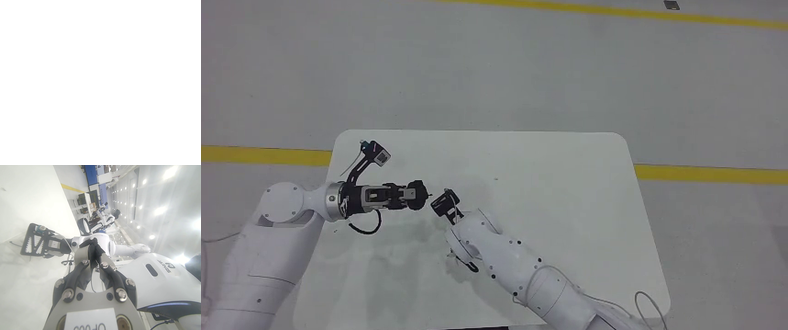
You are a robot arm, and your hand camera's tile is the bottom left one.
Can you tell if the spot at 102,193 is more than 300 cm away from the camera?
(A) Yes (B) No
A
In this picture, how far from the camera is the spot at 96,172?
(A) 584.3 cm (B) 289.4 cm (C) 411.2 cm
C
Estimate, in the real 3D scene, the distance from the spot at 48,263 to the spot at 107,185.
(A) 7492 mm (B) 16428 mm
A
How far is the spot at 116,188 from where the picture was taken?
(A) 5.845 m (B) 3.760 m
A
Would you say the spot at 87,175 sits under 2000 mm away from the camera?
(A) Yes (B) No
B
